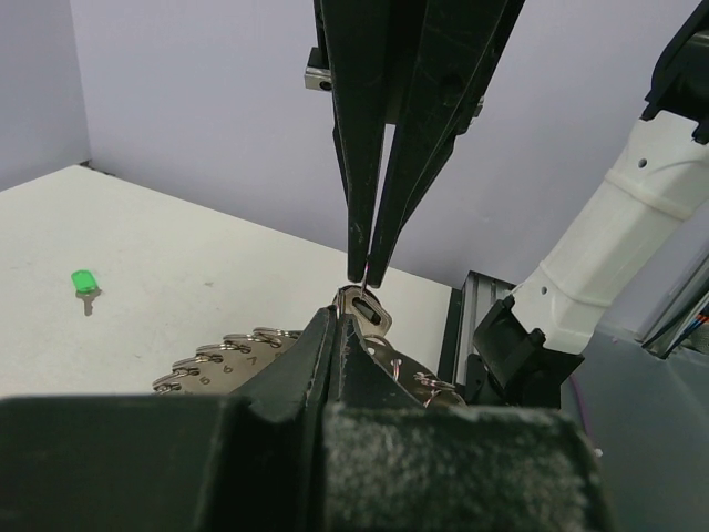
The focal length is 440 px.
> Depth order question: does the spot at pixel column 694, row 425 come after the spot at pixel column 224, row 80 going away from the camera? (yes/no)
No
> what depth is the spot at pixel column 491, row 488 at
3.0 cm
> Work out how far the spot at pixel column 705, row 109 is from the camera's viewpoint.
29.4 cm
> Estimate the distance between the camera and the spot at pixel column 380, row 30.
12.7 cm
